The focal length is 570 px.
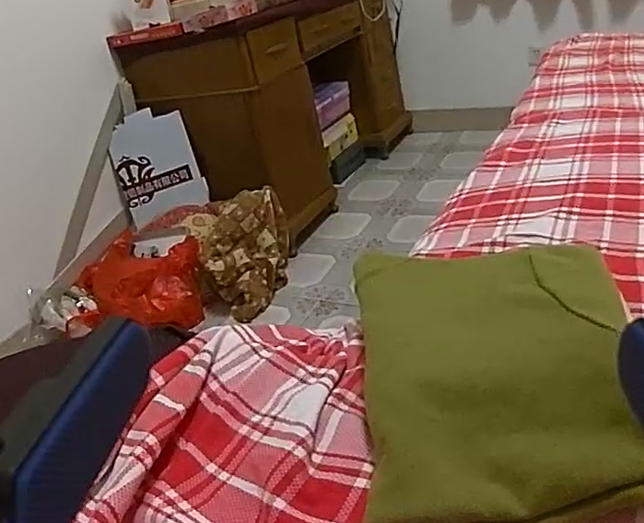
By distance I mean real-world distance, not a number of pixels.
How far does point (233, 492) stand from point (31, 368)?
0.300 m

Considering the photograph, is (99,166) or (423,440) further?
(99,166)

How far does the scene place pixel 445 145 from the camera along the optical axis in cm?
239.0

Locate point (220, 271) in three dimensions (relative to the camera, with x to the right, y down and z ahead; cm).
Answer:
(-28.6, 3.2, 158.2)

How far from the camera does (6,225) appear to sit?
1486 millimetres

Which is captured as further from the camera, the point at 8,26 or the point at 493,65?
the point at 493,65

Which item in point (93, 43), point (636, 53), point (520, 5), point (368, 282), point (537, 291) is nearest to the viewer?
point (537, 291)

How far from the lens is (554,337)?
34.4 cm

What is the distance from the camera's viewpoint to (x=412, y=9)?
232.9 centimetres

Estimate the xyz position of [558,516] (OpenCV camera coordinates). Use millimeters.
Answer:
(131, 155, 286)

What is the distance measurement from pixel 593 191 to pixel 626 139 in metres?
0.180

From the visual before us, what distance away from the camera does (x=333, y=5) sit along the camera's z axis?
194.7 cm

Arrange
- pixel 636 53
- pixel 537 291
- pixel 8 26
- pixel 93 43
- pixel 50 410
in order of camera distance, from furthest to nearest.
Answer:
pixel 93 43 > pixel 8 26 > pixel 636 53 > pixel 537 291 > pixel 50 410

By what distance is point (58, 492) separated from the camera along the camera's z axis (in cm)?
7.8

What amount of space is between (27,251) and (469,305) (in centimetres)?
153.2

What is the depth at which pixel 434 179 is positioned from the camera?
83.67 inches

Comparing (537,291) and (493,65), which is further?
(493,65)

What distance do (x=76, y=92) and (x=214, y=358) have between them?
149.6 cm

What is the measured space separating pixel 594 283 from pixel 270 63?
1.464 metres

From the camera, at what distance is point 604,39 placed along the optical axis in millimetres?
1274

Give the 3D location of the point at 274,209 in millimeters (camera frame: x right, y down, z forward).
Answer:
(-145, -155, 1698)

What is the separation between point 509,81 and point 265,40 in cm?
121.5

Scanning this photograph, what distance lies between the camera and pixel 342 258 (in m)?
1.755
